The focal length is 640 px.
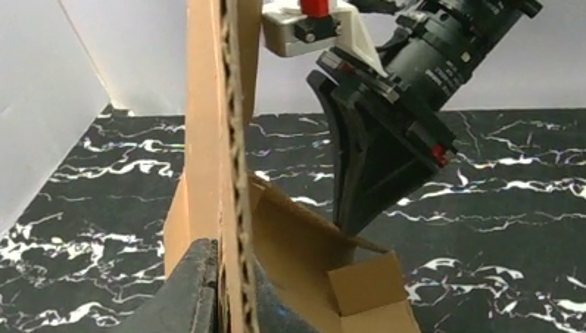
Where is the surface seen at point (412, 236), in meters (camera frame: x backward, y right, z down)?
(-0.592, 0.108, 0.064)

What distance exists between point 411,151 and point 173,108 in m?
0.507

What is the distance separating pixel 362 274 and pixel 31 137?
1.680ft

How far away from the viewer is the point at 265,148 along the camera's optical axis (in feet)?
2.441

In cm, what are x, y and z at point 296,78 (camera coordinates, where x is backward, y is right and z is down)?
(-78.0, 0.2, -10.6)

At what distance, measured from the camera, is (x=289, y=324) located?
9.4 centimetres

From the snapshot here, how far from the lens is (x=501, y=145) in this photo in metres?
0.656

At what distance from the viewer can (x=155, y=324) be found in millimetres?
91

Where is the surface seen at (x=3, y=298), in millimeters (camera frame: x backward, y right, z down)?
(-658, -314, 143)

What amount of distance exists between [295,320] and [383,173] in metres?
0.353

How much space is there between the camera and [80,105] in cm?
87.0

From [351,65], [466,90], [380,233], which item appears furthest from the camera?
[466,90]

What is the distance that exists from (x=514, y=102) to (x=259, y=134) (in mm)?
284

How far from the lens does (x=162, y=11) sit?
785mm

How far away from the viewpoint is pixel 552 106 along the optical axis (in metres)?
0.685

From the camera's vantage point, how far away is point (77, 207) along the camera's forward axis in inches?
29.50

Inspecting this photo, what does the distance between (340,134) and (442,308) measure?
181 mm

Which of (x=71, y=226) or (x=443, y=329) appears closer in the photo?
(x=443, y=329)

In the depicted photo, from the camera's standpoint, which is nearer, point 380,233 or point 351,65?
point 351,65

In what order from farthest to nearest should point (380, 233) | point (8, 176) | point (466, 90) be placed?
point (8, 176)
point (466, 90)
point (380, 233)

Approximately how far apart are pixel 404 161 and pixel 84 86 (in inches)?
22.87

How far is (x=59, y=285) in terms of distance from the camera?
2.144 feet

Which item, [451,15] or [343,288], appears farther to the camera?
[343,288]
